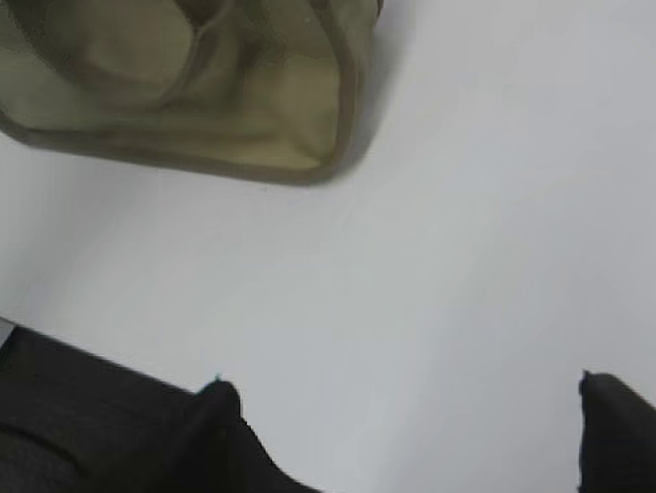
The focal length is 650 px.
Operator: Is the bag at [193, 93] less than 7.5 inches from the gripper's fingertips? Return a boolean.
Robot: false
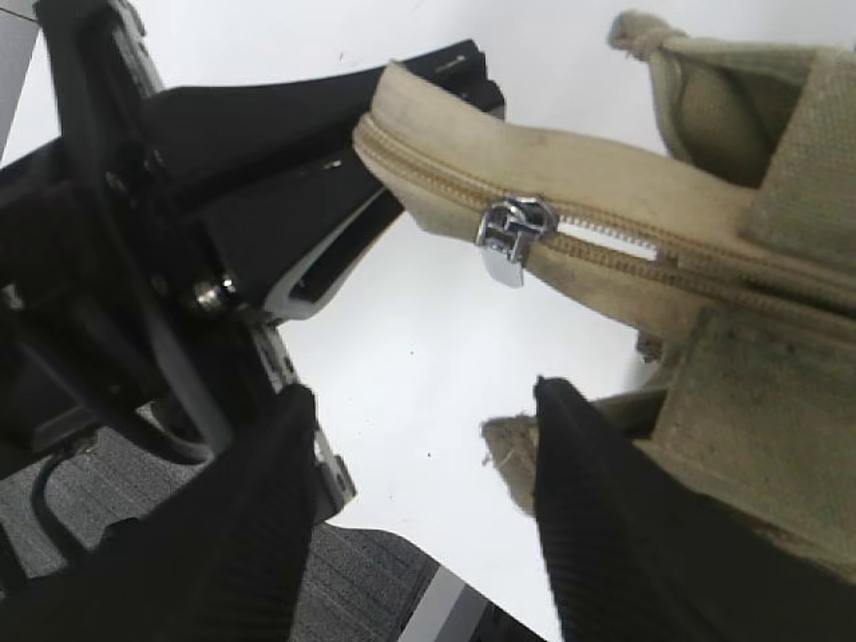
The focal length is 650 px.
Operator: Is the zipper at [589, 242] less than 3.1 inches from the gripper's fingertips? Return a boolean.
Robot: true
